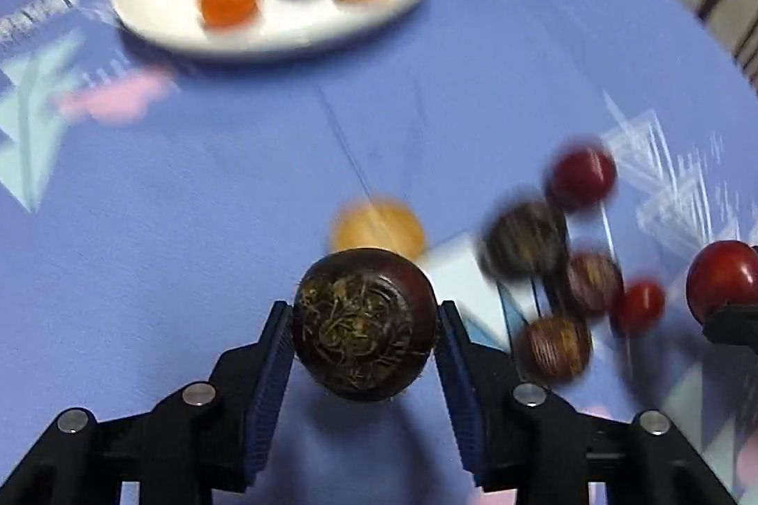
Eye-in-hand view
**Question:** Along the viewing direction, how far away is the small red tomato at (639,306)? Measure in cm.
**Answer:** 18.3 centimetres

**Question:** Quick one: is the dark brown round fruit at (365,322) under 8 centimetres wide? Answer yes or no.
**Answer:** yes

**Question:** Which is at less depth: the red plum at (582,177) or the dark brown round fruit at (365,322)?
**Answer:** the dark brown round fruit

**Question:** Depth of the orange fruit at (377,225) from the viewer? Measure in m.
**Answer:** 0.185 metres

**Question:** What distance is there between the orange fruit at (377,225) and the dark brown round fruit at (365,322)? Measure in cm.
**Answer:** 8.4 centimetres

